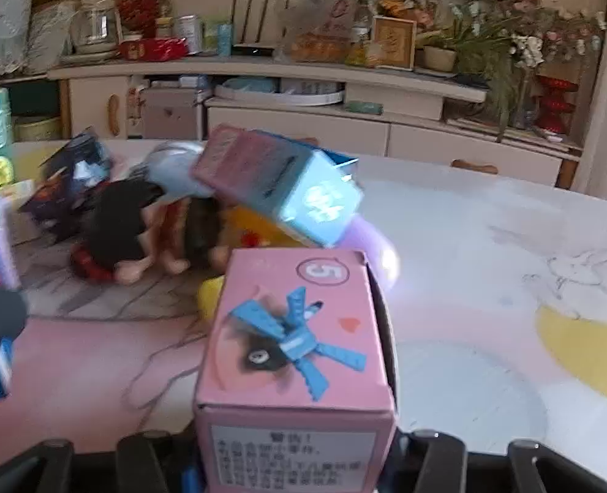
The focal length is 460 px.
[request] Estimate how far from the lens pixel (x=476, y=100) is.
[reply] The depth is 121.9 cm.
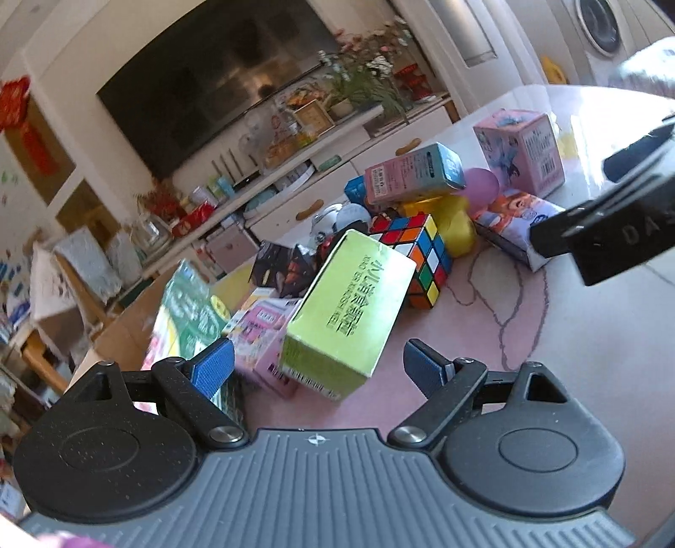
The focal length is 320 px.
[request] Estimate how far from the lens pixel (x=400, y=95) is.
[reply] The depth is 127.9 cm.
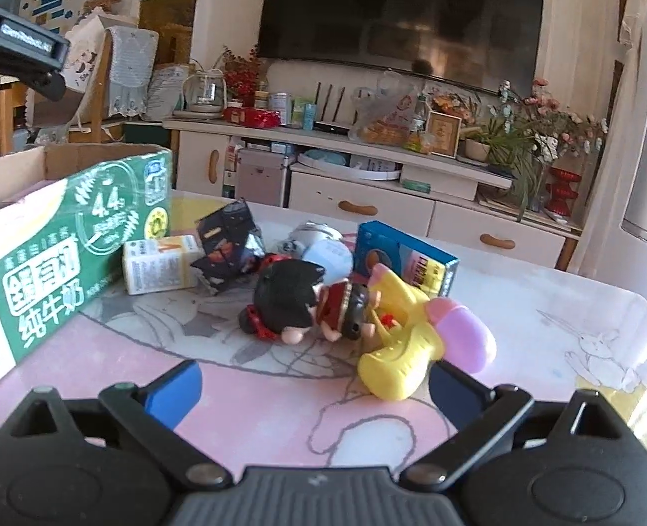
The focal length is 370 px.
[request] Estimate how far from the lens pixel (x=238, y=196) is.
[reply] The depth is 145.9 cm.
